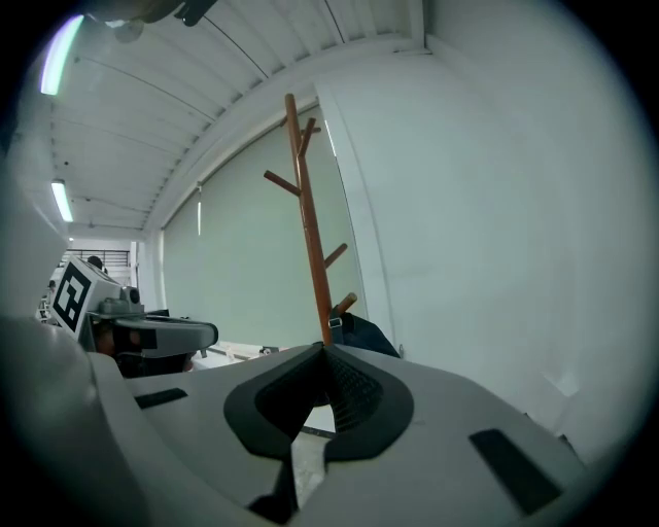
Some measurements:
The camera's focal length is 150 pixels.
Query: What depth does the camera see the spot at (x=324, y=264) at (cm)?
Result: It's 32.5 centimetres away.
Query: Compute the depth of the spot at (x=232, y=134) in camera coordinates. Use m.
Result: 1.026 metres, roughly.
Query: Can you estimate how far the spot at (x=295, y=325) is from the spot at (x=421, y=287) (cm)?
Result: Roughly 82.0 centimetres in a straight line.
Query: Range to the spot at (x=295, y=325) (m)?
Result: 1.010 metres, roughly.
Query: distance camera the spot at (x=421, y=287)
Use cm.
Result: Approximately 58.1 centimetres.
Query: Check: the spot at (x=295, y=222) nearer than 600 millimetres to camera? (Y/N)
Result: N
